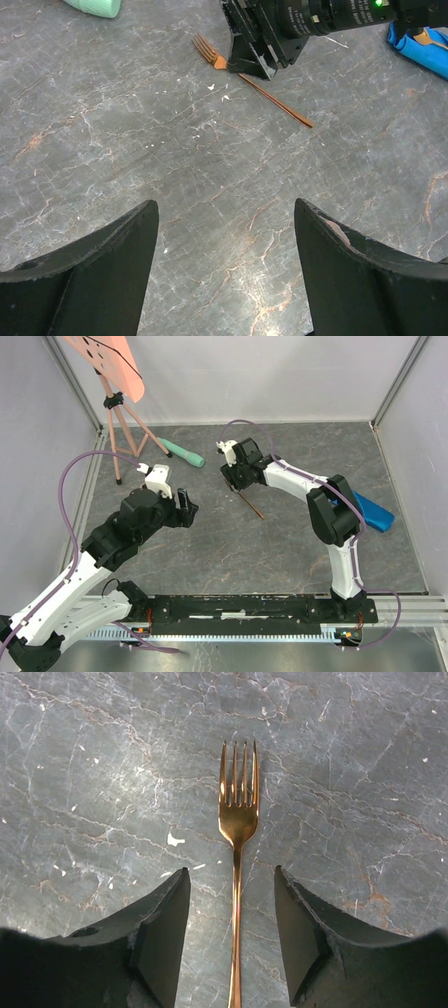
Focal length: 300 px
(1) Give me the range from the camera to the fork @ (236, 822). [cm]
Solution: 18.1
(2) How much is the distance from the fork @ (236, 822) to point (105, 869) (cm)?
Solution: 8.9
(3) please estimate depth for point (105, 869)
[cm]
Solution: 19.5
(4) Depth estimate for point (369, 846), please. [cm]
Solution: 18.2
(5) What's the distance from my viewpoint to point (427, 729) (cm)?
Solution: 16.6
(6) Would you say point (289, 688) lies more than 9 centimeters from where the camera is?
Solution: Yes.
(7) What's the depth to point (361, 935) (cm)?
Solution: 7.0
